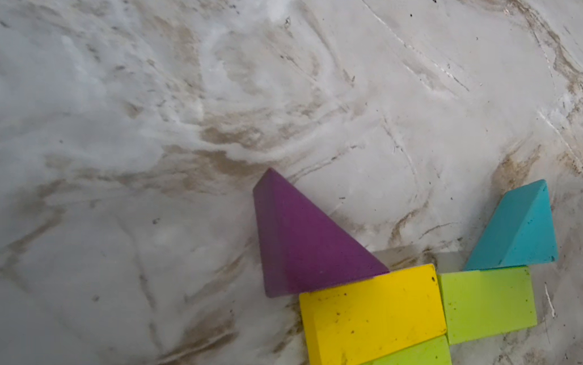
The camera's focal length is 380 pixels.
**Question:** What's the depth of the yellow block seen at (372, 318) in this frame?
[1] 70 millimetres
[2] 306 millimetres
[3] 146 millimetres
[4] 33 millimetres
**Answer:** [3]

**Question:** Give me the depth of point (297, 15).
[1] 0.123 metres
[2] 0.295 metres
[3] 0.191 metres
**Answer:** [3]

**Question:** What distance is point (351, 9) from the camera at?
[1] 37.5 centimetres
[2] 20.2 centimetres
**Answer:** [2]

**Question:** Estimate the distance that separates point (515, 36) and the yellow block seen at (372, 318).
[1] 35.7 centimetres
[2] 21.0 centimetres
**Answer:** [2]

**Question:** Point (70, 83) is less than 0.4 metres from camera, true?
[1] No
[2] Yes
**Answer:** [2]

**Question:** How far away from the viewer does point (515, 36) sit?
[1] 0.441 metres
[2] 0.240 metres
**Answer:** [2]

